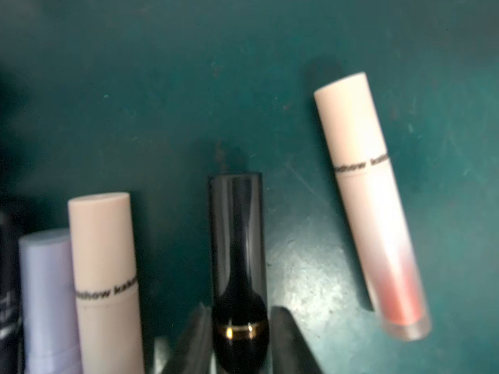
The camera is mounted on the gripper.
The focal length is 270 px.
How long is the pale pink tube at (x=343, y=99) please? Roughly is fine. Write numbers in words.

Ten centimetres.

